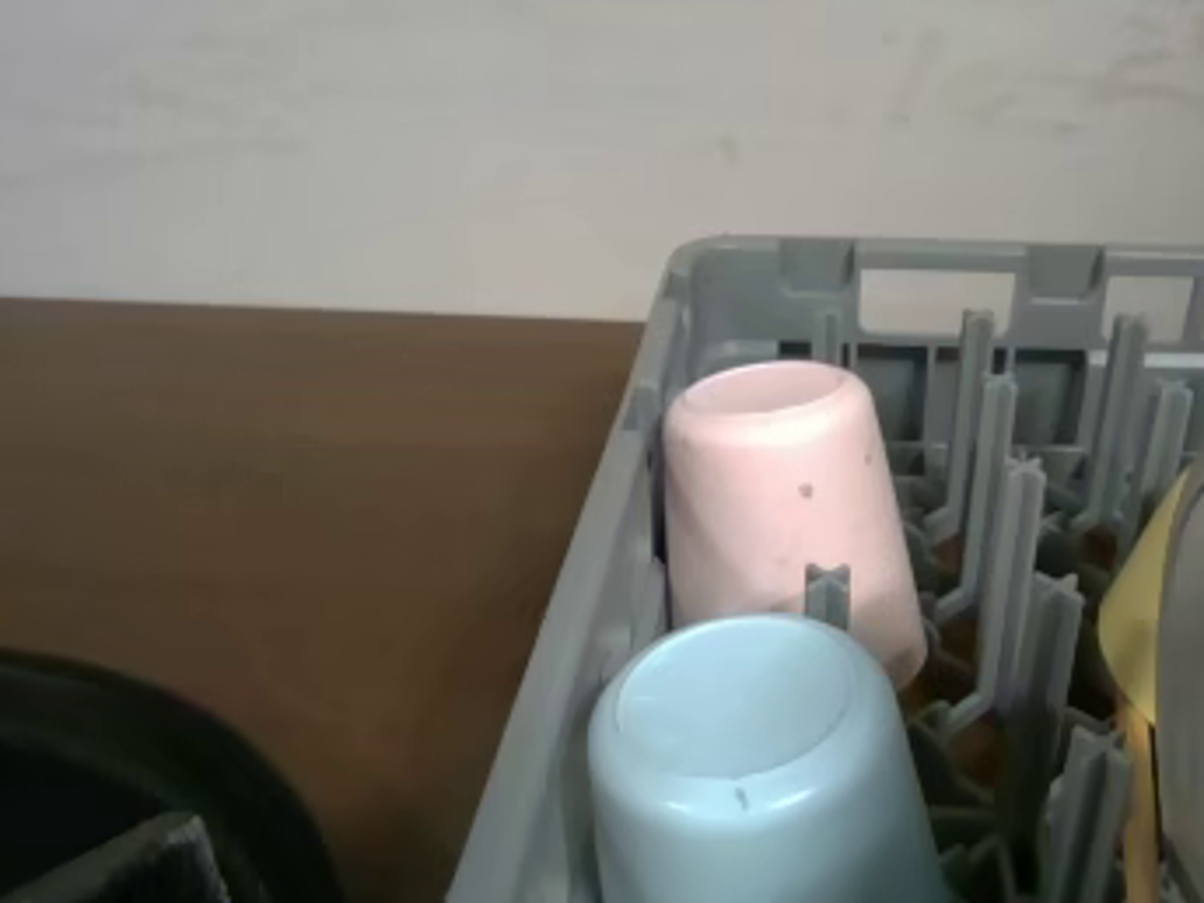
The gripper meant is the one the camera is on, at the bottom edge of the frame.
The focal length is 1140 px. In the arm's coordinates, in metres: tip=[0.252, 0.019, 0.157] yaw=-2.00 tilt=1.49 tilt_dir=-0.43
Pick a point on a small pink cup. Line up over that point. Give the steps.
Small pink cup: at (775, 449)
Spot straight below the gripper: below the picture
Offset right in the picture ≈ 0.003 m
Offset up in the picture ≈ 0.190 m
Picture right, in the arm's axes = (cos(yaw), sin(yaw)) = (cos(-2.00), sin(-2.00)) = (-0.416, -0.909)
Picture up, in the arm's axes = (-sin(yaw), cos(yaw)) = (0.909, -0.416)
Move = offset right × picture right + offset up × picture up = 0.003 × (-0.416, -0.909) + 0.190 × (0.909, -0.416) = (0.171, -0.082) m
New position = tip + move = (0.252, 0.019) + (0.171, -0.082) = (0.423, -0.063) m
Length of the move = √(0.171² + (-0.082)²) = 0.190 m
Already lined up (within 0.02 m)? 0.190 ≥ 0.02, so no
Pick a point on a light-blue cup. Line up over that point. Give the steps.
Light-blue cup: at (764, 834)
Spot straight below the gripper: below the picture
Offset right in the picture ≈ 0.001 m
Offset up in the picture ≈ 0.068 m
Picture right, in the arm's axes = (cos(yaw), sin(yaw)) = (cos(-2.00), sin(-2.00)) = (-0.416, -0.909)
Picture up, in the arm's axes = (-sin(yaw), cos(yaw)) = (0.909, -0.416)
Move = offset right × picture right + offset up × picture up = 0.001 × (-0.416, -0.909) + 0.068 × (0.909, -0.416) = (0.061, -0.029) m
New position = tip + move = (0.252, 0.019) + (0.061, -0.029) = (0.313, -0.010) m
Length of the move = √(0.061² + (-0.029)²) = 0.068 m
Already lined up (within 0.02 m)? 0.068 ≥ 0.02, so no
